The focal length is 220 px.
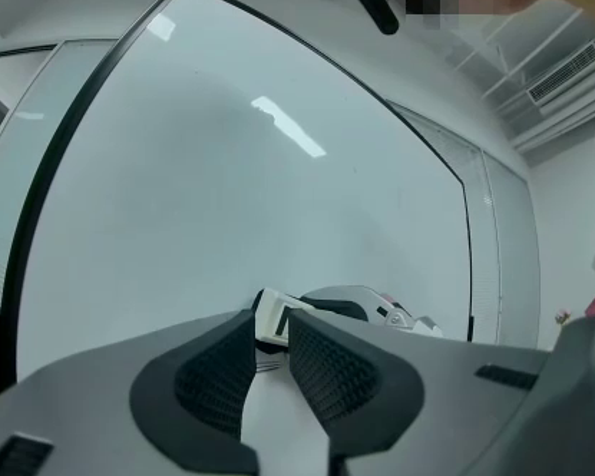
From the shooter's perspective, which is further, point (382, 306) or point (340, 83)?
point (340, 83)

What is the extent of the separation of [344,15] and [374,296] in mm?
2118

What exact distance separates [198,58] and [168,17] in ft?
0.321

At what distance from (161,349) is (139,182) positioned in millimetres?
187

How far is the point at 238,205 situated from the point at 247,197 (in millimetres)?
16

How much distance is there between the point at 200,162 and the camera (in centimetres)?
22.0

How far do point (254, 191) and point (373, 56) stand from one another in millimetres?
1657

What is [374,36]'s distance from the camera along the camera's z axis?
1.254 metres

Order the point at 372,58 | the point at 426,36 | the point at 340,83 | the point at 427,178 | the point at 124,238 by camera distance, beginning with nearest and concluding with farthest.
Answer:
the point at 124,238 < the point at 340,83 < the point at 427,178 < the point at 372,58 < the point at 426,36

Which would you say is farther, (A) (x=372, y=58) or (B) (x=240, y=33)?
(A) (x=372, y=58)

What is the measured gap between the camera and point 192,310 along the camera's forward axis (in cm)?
20.6

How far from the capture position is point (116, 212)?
0.168 metres

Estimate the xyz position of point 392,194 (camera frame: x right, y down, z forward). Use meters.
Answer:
(0.203, -0.089, 0.442)

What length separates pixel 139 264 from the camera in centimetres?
17.9

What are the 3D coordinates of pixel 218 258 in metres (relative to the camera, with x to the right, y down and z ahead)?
(-0.085, 0.024, 0.227)

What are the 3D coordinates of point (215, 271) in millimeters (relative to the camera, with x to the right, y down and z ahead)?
(-87, 38, 224)

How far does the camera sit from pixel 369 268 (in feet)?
1.221

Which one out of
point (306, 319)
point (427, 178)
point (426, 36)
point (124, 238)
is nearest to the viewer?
point (306, 319)

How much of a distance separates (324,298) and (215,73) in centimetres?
33.1

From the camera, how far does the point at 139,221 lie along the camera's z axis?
7.11 inches

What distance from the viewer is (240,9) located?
10.21 inches

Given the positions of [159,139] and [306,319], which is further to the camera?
[159,139]

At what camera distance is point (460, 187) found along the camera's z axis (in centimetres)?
81.3
